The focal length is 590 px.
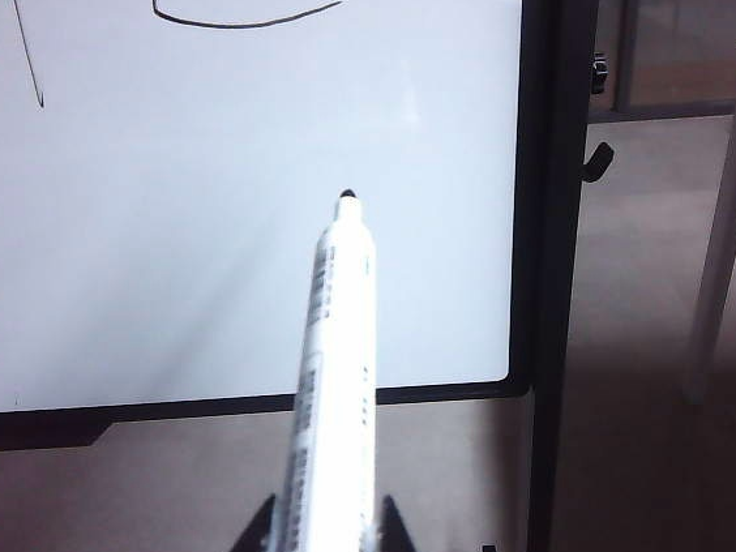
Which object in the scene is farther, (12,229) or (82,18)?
(12,229)

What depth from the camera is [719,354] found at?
1.419 metres

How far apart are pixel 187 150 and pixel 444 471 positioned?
1015 mm

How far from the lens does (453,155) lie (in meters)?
0.362

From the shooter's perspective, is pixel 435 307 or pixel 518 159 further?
pixel 435 307

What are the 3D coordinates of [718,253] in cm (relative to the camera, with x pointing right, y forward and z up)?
(69.8, 116.6, 4.4)

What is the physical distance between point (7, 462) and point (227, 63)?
137.8 centimetres

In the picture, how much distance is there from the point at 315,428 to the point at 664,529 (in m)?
1.167

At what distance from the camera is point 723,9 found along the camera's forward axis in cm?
264.7

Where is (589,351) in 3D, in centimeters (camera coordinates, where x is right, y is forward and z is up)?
(55.9, 148.5, -19.1)

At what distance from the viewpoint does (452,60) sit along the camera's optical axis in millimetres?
334

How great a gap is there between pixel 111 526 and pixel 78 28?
113.6 cm

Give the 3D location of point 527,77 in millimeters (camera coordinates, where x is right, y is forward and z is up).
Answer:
(91, 335, 113)

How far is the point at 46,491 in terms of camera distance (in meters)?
1.293

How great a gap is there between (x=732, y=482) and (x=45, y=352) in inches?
46.86

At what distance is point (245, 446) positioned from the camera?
1344 millimetres

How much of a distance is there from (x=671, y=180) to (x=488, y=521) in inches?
70.26

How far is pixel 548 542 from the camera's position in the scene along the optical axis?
0.522 metres

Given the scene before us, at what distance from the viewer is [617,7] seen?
2.706m

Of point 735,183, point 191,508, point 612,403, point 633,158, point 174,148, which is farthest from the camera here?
point 633,158

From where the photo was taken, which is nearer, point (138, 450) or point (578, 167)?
point (578, 167)

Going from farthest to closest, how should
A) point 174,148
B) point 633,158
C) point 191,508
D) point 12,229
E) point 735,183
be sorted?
1. point 633,158
2. point 191,508
3. point 735,183
4. point 12,229
5. point 174,148

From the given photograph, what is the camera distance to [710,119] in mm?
2919
